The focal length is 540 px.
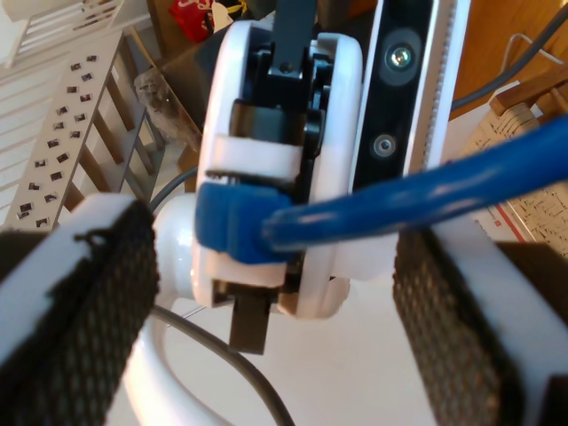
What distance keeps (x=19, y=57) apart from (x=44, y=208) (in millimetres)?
1085

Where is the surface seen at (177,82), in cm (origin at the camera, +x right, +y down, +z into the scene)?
(-68.3, -77.3, 327.0)

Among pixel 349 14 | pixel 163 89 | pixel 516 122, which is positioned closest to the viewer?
pixel 516 122

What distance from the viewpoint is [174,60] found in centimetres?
323.1

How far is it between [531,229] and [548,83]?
37.0cm

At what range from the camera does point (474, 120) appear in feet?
5.535

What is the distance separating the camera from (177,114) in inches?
131.72

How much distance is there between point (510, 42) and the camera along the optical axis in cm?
182.3

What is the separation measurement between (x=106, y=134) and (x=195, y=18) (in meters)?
1.396

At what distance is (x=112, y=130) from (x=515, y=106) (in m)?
3.523

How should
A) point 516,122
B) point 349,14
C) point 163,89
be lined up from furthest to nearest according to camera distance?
point 163,89, point 349,14, point 516,122

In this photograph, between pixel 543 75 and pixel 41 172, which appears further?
pixel 41 172

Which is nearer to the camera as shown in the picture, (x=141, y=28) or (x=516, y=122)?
(x=516, y=122)

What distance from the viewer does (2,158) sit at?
11.503ft

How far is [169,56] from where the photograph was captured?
3328 mm

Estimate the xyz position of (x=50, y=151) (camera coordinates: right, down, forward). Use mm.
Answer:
(-1569, -391, 3557)

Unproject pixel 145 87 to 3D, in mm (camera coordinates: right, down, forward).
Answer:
(-880, -755, 3311)

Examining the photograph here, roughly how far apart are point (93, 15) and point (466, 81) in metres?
2.811

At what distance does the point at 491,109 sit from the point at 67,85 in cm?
315.3

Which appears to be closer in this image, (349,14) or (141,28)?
(349,14)

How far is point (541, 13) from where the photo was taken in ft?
5.460

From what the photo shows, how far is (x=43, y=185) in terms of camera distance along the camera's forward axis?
3.491 m

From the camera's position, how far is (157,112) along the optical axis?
333.9 cm
